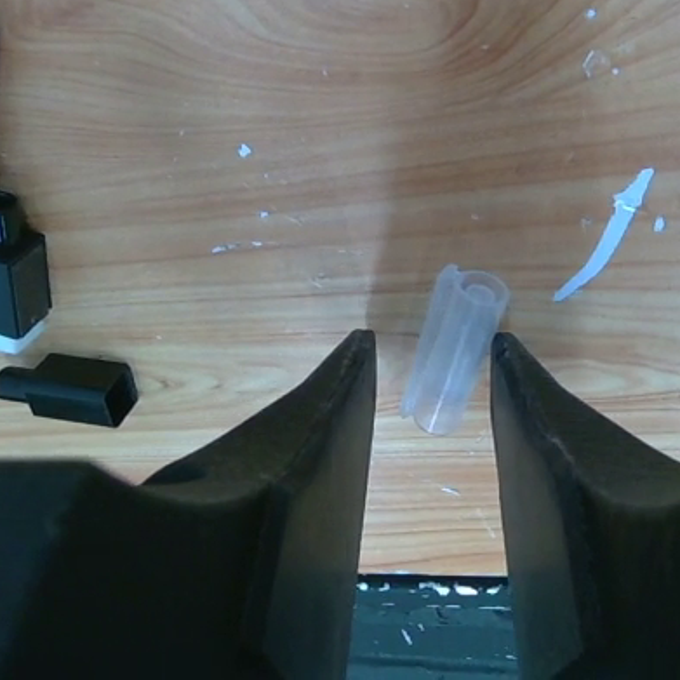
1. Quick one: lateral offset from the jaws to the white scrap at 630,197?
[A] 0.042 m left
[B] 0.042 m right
B
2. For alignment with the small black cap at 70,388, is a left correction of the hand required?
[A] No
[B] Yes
B
